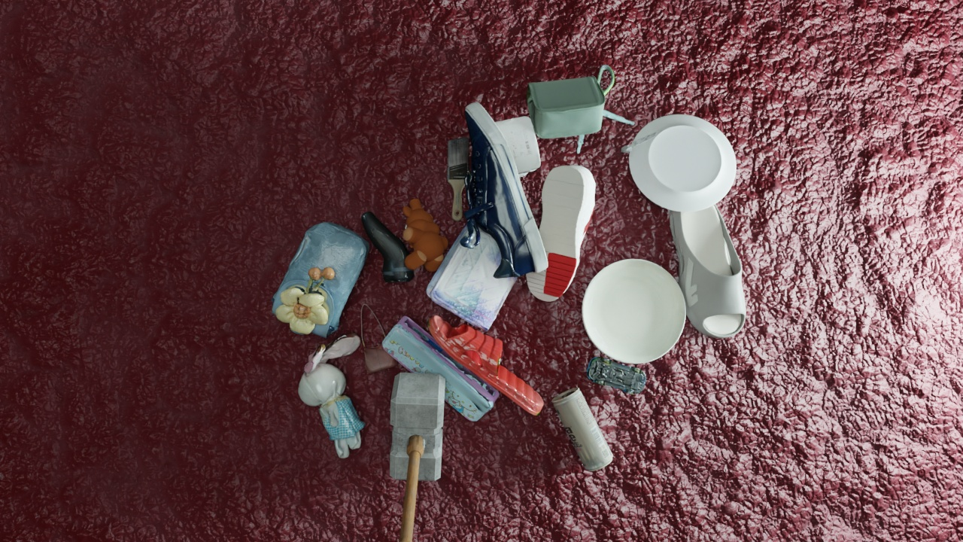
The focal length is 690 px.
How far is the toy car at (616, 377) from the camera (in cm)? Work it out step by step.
Edge pixels: (587, 366), (645, 385)
Actual size parallel to the image plane ≈ 10.7 cm
Size in the image = √((645 − 587)² + (385 − 366)²) = 61 px
Depth = focal length × actual size / size in the image = 690 × 10.7 / 61 = 121.0 cm
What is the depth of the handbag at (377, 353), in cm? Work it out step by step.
Edge pixels: (363, 303), (382, 369)
Actual size parallel to the image plane ≈ 12.1 cm
Size in the image = √((382 − 363)² + (369 − 303)²) = 69 px
Depth = focal length × actual size / size in the image = 690 × 12.1 / 69 = 121.0 cm
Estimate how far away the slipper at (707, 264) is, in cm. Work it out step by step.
Edge pixels: (700, 210), (720, 338)
Actual size parallel to the image plane ≈ 22.6 cm
Size in the image = √((720 − 700)² + (338 − 210)²) = 130 px
Depth = focal length × actual size / size in the image = 690 × 22.6 / 130 = 120.0 cm
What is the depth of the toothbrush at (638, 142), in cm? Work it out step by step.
Edge pixels: (621, 152), (657, 132)
Actual size parallel to the image plane ≈ 6.9 cm
Size in the image = √((657 − 621)² + (152 − 132)²) = 41 px
Depth = focal length × actual size / size in the image = 690 × 6.9 / 41 = 116.1 cm
